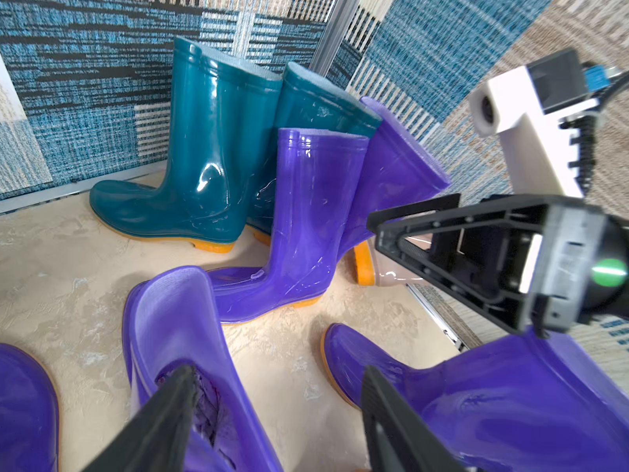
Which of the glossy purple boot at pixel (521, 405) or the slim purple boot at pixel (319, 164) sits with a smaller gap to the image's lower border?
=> the glossy purple boot
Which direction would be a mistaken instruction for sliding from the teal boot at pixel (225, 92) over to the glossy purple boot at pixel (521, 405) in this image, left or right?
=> left
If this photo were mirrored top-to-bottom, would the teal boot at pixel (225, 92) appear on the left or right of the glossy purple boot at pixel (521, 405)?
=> left
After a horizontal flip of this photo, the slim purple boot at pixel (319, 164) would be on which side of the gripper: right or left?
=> left
